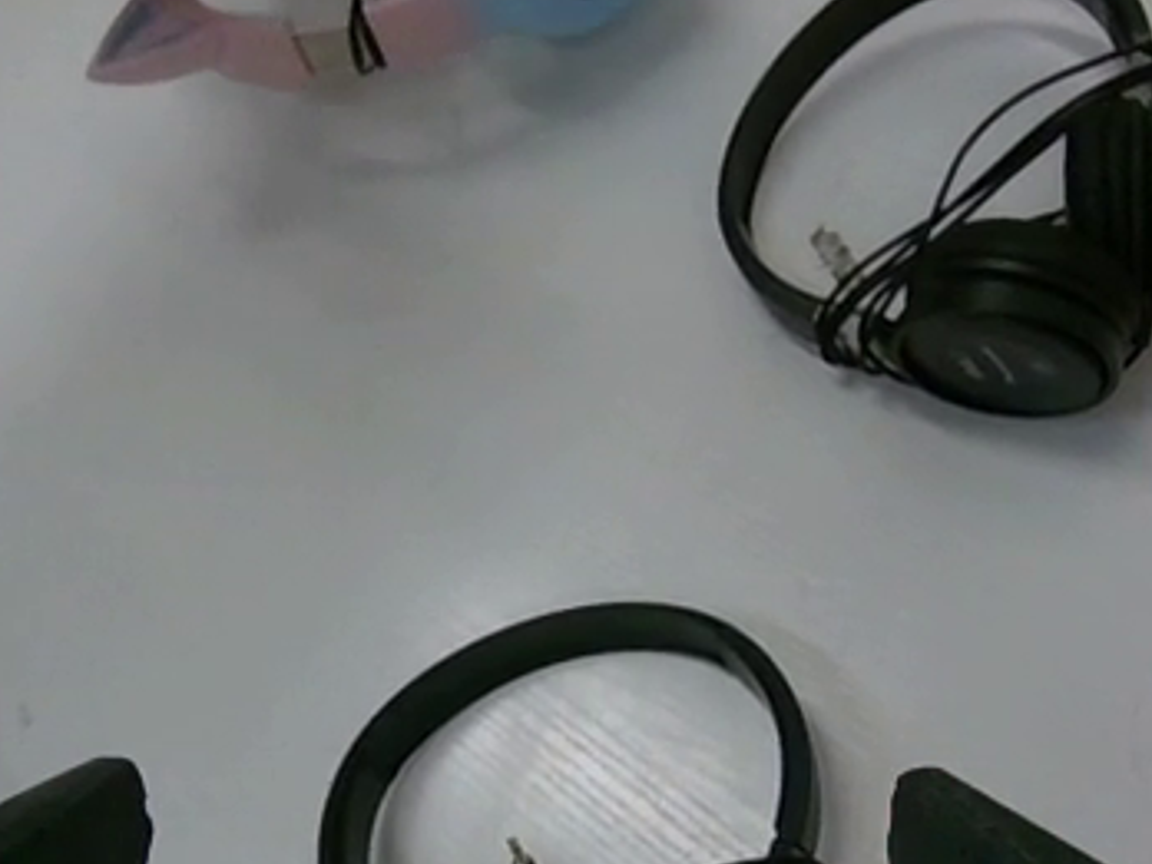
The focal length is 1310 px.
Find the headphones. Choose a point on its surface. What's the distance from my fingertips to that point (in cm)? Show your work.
Where the fingertips would meet: at (510, 793), depth ~ 14.9 cm
Headphones: at (1008, 319), depth ~ 36.1 cm
Ahead = object depth - fingertip depth = 36.1 - 14.9 = 21.2 cm
Right of the fingertips ~ 13.0 cm
Down from the fingertips ~ -10.5 cm
Straight-line distance = sqrt(ahead**2 + right**2 + down**2) = sqrt(21.2**2 + 13.0**2 + (-10.5)**2) = 27.0 cm
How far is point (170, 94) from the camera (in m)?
0.571
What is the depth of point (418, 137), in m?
0.523
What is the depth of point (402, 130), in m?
0.527
